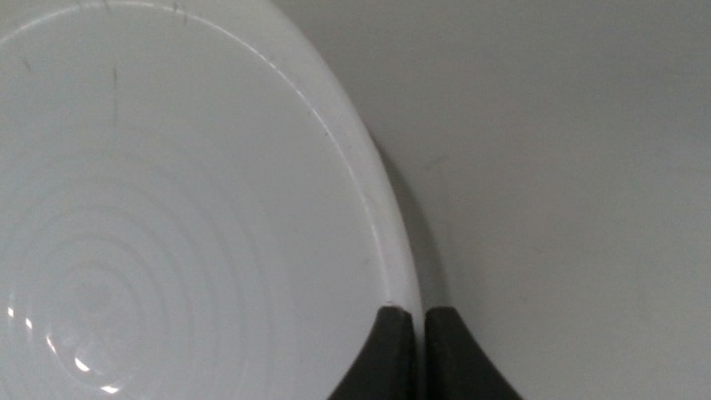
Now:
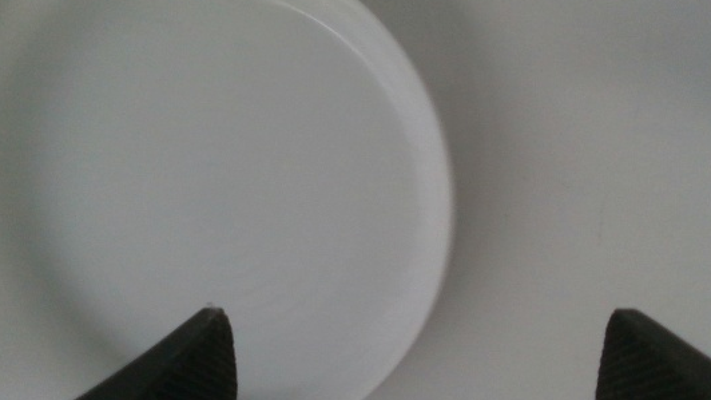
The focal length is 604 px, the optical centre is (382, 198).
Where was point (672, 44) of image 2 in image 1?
[681, 51]
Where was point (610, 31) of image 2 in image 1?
[601, 49]
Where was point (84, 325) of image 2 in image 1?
out of view
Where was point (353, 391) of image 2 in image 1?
out of view
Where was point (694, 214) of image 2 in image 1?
out of view
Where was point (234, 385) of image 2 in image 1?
on the gripper
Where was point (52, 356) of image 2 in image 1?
out of view
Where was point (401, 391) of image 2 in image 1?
out of view
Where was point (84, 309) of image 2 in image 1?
out of view
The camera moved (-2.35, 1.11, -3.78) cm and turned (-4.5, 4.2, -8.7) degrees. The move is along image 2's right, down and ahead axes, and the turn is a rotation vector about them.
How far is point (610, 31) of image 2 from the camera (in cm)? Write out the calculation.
In image 1: (601, 49)
Lens distortion: small
Without the rotation = (601, 49) rotated by (4.5, -4.2, 8.7) degrees = (579, 34)
Disparity in x = 579 - 610 = -31 px
Pixels from centre = 579 - 382 = 197 px
Depth = (focal length * move right - pixels from centre * move ahead) / disparity = (604 * (-2.35) - 197 * (-3.78)) / (-31) = (-1419.4 - (-744.66)) / (-31) = -674.74 / (-31) = 21.8 cm
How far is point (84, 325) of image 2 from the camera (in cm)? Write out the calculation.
In image 1: out of view, so can't triangulate
Depth ~ 24.4 cm
